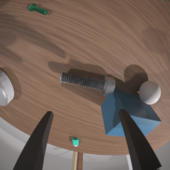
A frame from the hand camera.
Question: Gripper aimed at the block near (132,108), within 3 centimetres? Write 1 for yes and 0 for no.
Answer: 0

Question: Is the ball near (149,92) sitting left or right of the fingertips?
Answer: Pretty sure it's right.

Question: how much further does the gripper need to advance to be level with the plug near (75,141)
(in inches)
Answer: Around 1.6 inches forward.

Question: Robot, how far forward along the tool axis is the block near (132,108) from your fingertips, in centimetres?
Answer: 1.3 centimetres forward.

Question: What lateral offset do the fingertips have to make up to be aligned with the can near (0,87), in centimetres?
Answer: For the can near (0,87): 16.4 centimetres to the left.

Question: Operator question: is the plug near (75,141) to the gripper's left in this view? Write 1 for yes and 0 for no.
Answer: 1

